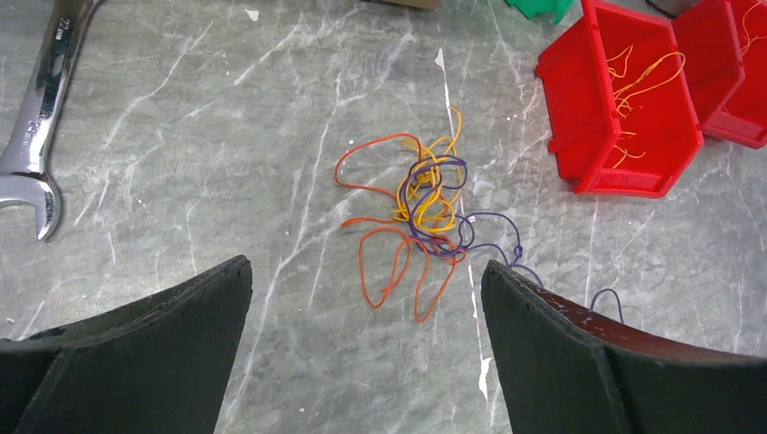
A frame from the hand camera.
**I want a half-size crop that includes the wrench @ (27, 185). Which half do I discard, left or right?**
right

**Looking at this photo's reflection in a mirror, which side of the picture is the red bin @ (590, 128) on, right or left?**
left

